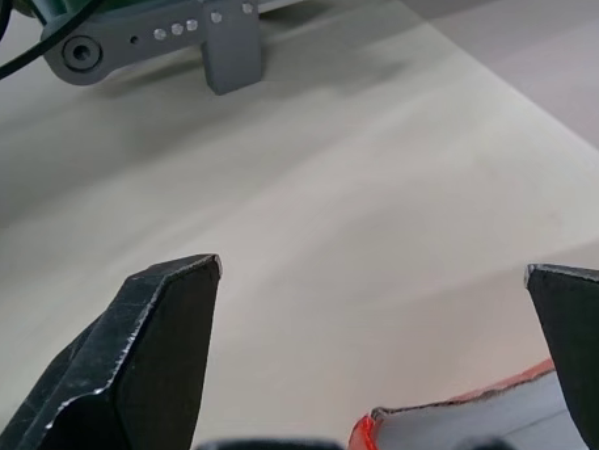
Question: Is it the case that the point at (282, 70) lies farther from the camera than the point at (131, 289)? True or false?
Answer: true

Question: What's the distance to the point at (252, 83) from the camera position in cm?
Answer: 38.1 centimeters

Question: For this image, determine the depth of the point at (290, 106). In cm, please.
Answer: 36.4 centimeters

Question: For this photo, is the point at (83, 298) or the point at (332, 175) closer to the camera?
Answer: the point at (83, 298)

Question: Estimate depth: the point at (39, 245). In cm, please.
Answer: 28.0 centimeters

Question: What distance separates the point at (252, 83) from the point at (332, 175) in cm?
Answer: 11.1 centimeters

